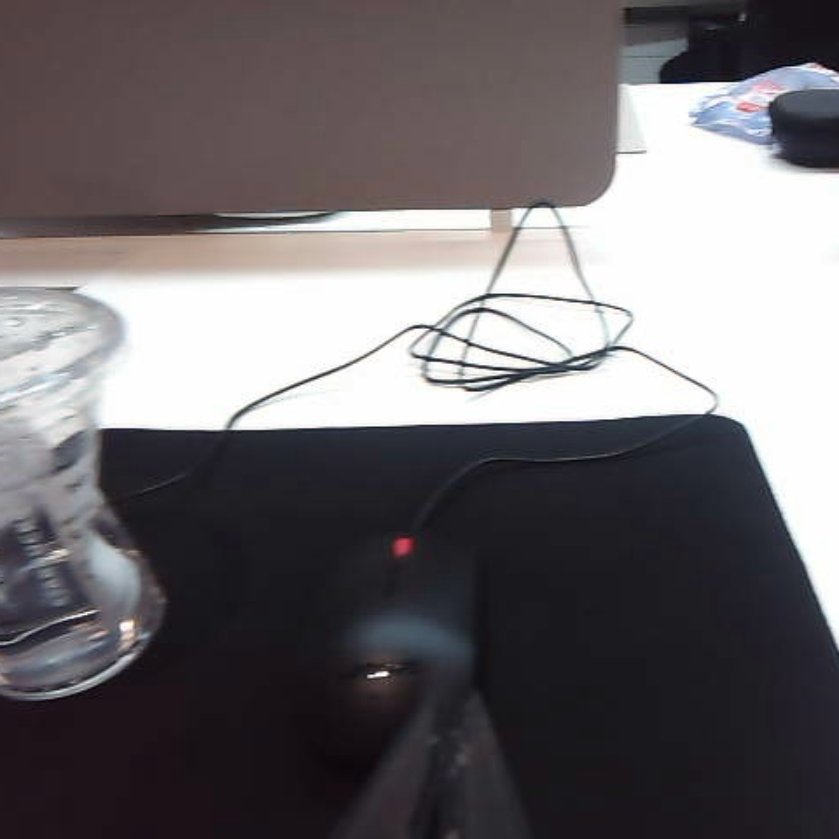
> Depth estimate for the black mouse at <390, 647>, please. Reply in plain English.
In this image, the depth of the black mouse at <390, 647> is roughly 25.1 cm.
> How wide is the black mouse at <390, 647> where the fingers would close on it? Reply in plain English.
To fit around the black mouse at <390, 647>, the fingers should spread 5.4 cm.
